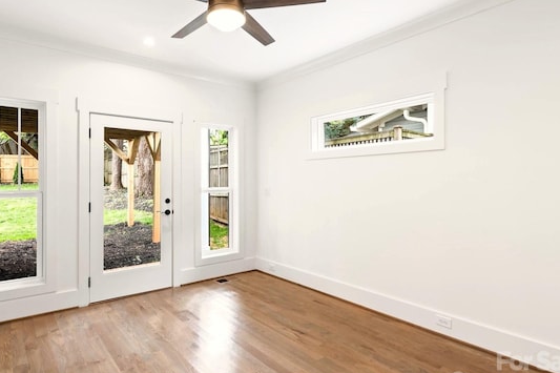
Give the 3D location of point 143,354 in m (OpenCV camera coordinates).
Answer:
(-1.07, 1.32, 2.57)

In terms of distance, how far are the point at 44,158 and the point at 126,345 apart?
83.5 inches

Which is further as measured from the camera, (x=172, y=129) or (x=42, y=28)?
(x=172, y=129)

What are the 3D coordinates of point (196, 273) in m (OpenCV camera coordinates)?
(-1.13, 1.18, 4.47)

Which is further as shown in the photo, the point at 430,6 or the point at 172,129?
the point at 172,129

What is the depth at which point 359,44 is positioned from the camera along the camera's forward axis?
3651 millimetres

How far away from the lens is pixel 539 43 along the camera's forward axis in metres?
2.53

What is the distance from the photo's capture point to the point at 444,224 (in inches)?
120

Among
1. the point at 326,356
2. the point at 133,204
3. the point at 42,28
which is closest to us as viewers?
the point at 326,356

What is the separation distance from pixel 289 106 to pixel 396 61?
1.61 m

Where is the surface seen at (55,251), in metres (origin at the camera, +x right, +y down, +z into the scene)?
(-2.37, 0.69, 3.42)

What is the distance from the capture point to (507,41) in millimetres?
2675

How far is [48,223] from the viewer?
11.1 ft

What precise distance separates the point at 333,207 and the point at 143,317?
7.84 ft

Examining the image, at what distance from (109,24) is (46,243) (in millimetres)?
2293

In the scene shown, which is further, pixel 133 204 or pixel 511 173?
pixel 133 204

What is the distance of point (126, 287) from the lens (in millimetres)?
3876

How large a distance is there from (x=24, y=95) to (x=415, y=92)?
3.84 m

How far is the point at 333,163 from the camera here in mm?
4020

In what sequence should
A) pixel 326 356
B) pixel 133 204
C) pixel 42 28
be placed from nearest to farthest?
pixel 326 356, pixel 42 28, pixel 133 204

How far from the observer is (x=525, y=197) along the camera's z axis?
2588mm

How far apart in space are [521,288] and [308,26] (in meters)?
2.89

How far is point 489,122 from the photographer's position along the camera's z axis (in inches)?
109
